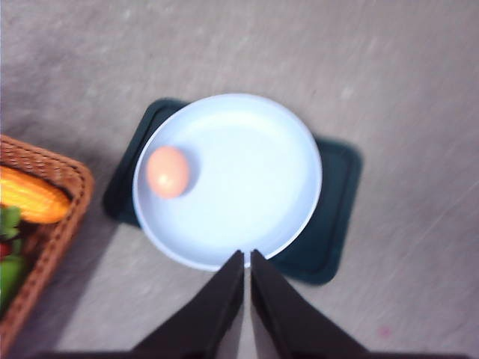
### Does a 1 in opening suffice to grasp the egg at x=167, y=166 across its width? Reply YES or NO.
NO

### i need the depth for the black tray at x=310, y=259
Estimated at 13.6 in.

